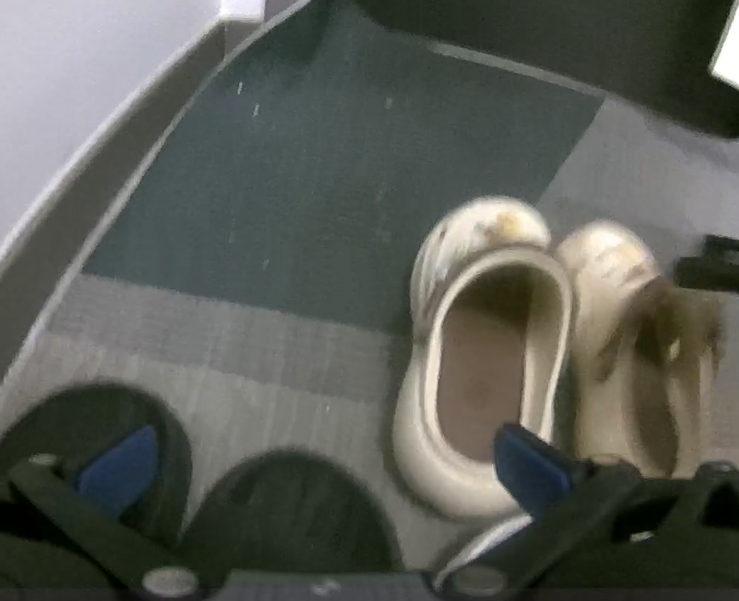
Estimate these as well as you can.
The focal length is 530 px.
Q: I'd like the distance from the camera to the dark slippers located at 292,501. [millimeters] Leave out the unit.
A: 272
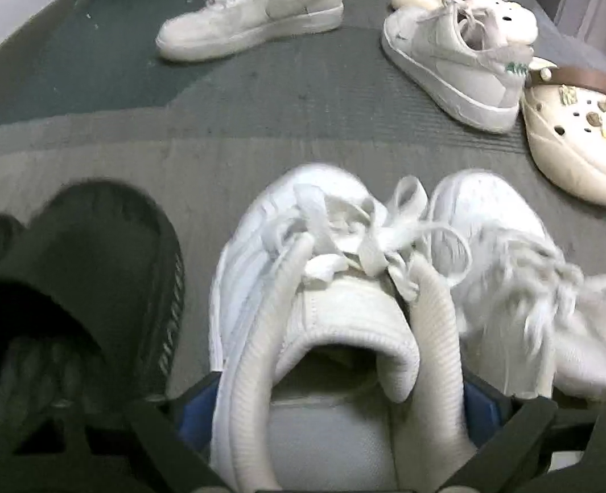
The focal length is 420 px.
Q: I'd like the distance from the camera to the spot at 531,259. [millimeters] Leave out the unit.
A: 195
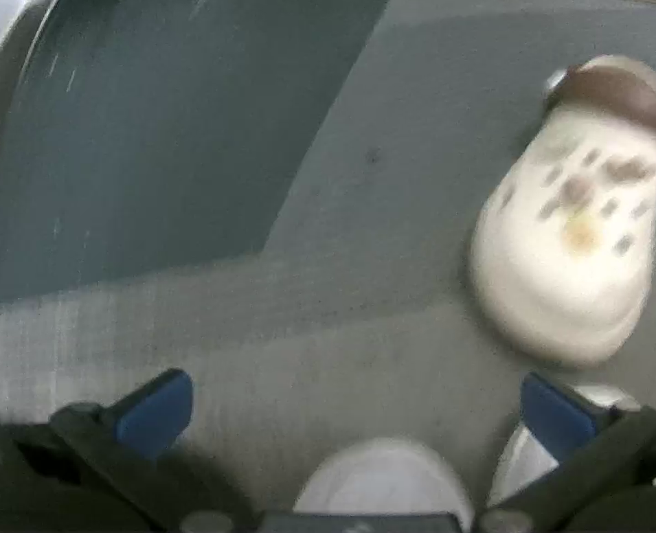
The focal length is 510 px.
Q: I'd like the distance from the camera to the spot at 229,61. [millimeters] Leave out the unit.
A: 461
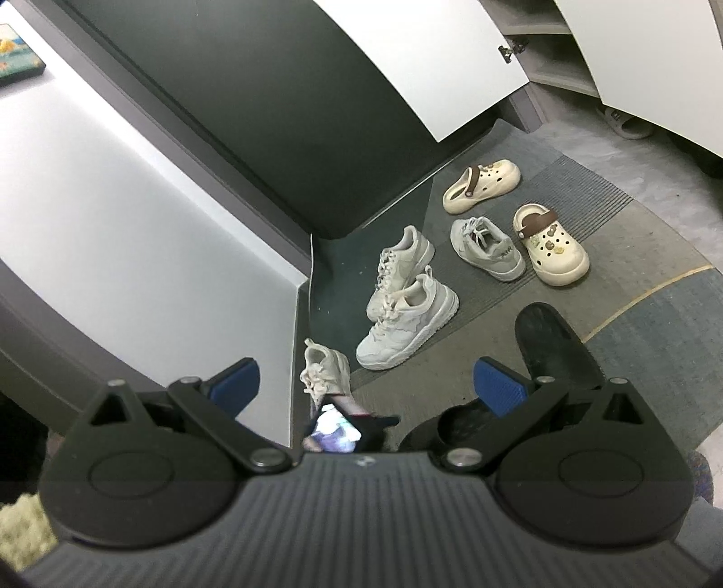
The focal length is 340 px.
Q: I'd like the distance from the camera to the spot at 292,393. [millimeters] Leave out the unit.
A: 900
